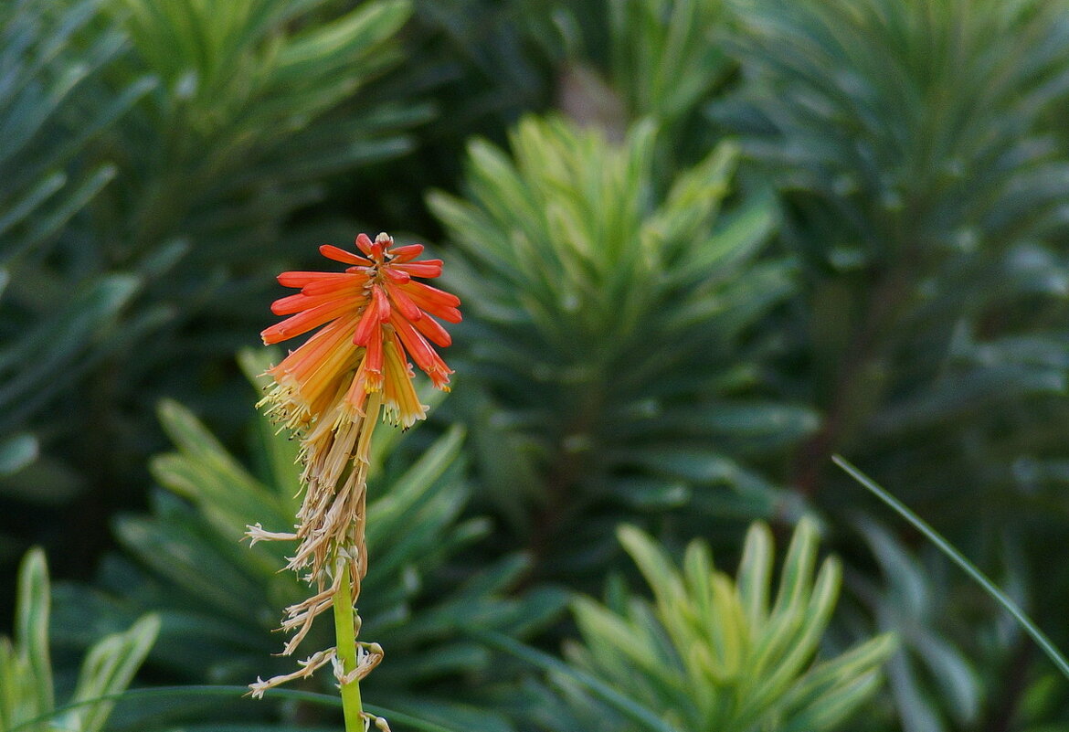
How much does the orange tubular floret at pixel (303, 322) measure along its longest side, in cm? Number only.
Answer: 2.7
How wide is the orange tubular floret at pixel (303, 322), so I know how far to open the claw, in cm? Number only.
Answer: 0.5
Is the breadth of the blurred green plant at pixel (253, 590) smaller than 40 centimetres? Answer yes or no.
Answer: yes
Which is closest to the camera between the orange tubular floret at pixel (303, 322) and the blurred green plant at pixel (253, 590)?
Answer: orange tubular floret
I'm wondering how far the orange tubular floret at pixel (303, 322) is from the blurred green plant at pixel (253, 590). (Unit: cm) Number only.
Answer: 31.0
